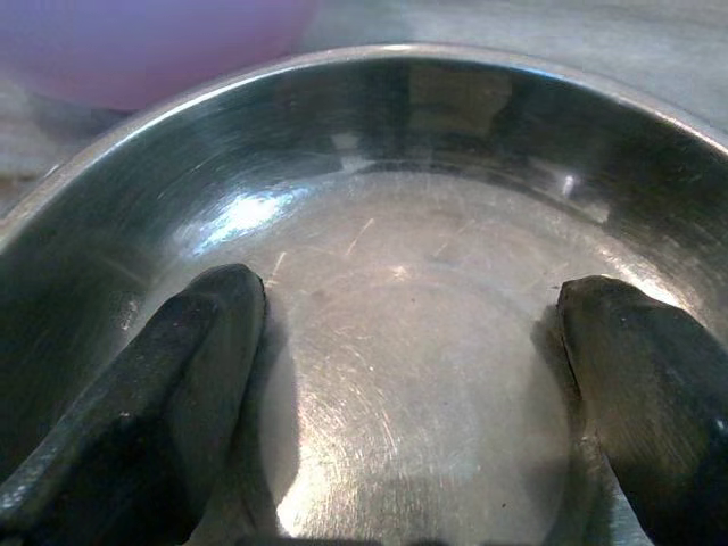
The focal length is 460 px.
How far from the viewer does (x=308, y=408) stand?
3.75 inches

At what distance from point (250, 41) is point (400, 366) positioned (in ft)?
0.37

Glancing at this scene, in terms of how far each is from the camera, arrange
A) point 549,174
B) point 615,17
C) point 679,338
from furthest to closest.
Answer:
point 615,17, point 549,174, point 679,338

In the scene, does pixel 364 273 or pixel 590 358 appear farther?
pixel 364 273

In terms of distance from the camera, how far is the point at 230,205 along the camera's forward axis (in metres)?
0.12

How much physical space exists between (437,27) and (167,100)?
0.10m

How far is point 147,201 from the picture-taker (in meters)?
0.11

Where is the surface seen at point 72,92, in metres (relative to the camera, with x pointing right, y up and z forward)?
(-0.086, 0.052, 0.136)

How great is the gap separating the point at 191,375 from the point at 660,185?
0.357ft

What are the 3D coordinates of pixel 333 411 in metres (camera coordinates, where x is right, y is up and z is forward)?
(-0.006, -0.030, 0.095)

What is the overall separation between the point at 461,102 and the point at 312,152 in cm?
4.0

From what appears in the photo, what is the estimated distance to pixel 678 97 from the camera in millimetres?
140

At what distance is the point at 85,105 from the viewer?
134mm

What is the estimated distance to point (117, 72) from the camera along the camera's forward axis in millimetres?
137

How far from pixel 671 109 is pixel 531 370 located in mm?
69

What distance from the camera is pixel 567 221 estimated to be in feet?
0.38

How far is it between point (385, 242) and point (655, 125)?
0.07 m

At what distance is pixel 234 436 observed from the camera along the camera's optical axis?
93mm

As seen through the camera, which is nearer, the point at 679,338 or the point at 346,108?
the point at 679,338

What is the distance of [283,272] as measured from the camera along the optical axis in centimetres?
11.4

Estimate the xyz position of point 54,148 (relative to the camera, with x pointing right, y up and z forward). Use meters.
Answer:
(-0.084, 0.032, 0.125)

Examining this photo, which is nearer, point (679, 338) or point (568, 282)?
point (679, 338)

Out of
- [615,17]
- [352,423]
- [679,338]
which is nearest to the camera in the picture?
[679,338]
